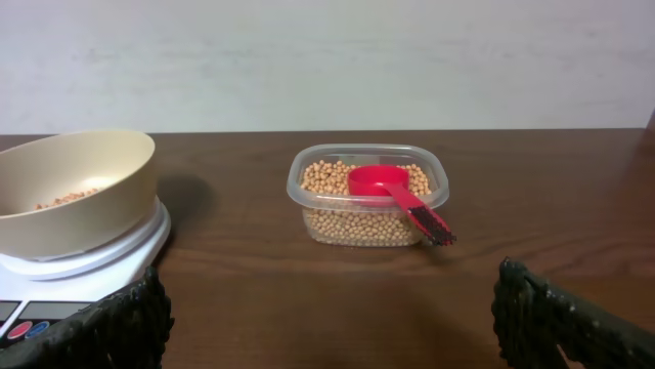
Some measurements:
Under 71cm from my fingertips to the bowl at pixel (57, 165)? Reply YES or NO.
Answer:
YES
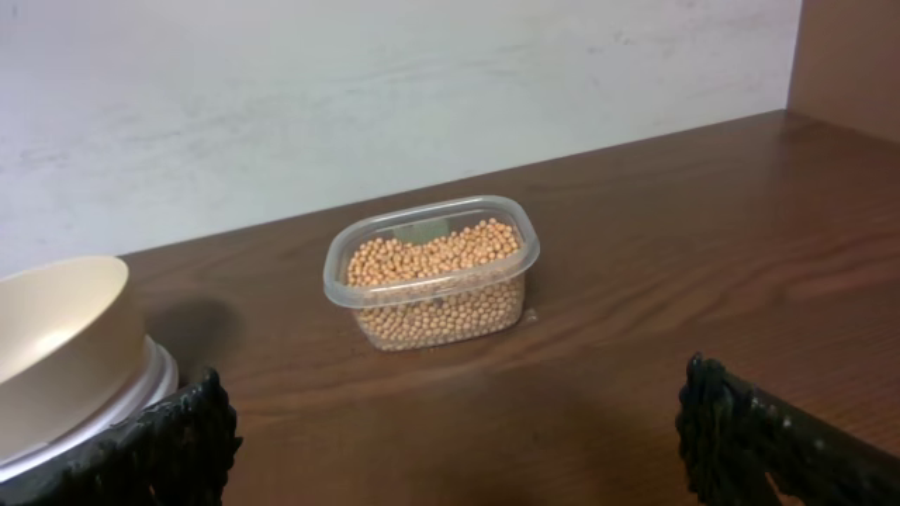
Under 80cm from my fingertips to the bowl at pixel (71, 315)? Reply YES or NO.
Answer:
YES
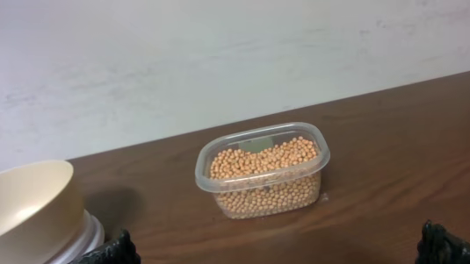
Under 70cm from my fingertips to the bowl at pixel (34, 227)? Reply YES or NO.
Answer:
YES
